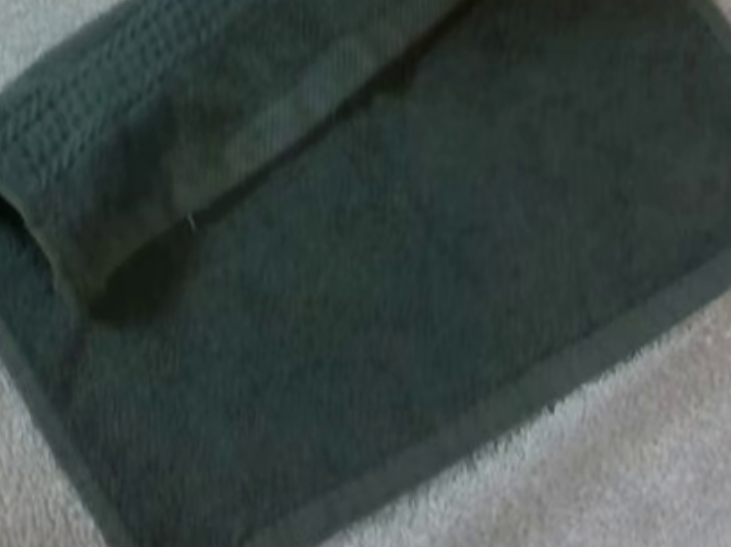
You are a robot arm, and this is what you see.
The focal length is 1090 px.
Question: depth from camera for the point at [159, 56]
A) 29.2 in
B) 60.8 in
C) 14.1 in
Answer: C

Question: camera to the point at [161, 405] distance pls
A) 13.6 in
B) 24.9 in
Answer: A

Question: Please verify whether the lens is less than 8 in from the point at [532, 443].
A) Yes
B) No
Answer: B

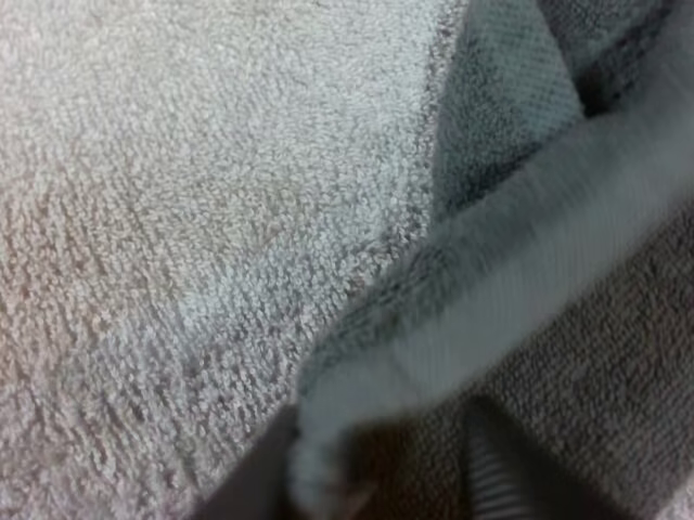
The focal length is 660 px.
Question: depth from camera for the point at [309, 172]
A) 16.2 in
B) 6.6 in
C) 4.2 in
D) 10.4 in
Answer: B

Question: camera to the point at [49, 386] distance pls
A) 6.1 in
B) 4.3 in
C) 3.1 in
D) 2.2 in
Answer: A

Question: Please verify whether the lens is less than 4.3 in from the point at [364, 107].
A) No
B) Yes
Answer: A

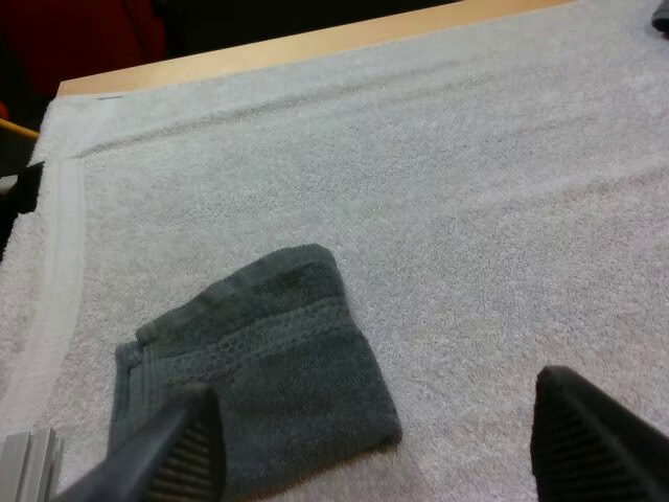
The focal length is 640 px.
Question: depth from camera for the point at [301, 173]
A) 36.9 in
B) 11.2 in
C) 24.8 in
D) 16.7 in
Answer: D

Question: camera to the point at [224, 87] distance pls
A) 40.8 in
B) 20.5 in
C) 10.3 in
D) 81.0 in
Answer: B

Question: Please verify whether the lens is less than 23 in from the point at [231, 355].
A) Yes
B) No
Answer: A

